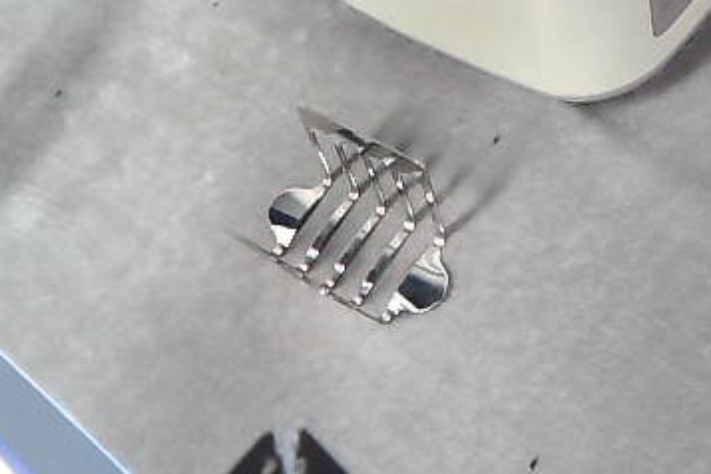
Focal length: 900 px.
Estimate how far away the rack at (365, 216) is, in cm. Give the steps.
Actual size ≈ 8.7 cm
Edge pixels: (330, 296), (397, 149)
Size in the image = sqrt((397 - 330)^2 + (296 - 149)^2) = 162 px
Depth = focal length * actual size / size in the image = 900 * 8.7 / 162 = 48.3 cm
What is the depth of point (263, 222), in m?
0.497
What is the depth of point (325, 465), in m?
0.115
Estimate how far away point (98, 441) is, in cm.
49.1
